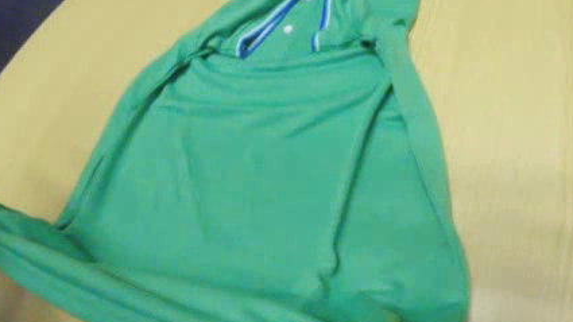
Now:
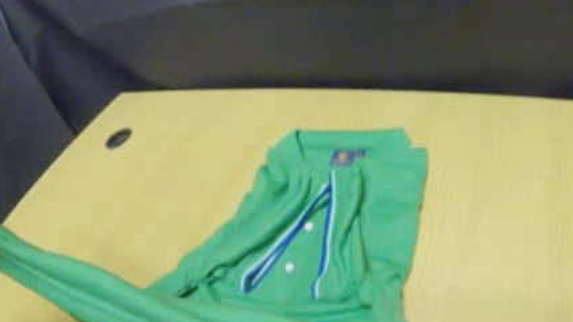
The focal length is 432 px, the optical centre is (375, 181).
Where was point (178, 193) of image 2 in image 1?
[173, 4]
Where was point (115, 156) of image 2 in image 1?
out of view
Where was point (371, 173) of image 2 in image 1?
out of view
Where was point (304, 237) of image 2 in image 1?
[303, 5]
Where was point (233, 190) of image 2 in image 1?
out of view
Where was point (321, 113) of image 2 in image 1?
out of view
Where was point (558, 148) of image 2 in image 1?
out of view
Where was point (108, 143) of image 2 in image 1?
out of view
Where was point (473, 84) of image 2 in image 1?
out of view
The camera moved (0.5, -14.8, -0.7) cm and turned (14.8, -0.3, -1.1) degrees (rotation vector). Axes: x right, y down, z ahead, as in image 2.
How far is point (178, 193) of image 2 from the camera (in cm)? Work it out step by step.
Match in image 1: (173, 4)
Lens distortion: too large to triangulate
Estimated depth ≈ 51.3 cm
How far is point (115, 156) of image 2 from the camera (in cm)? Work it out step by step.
Match in image 1: out of view, so can't triangulate
Estimated depth ≈ 60.8 cm
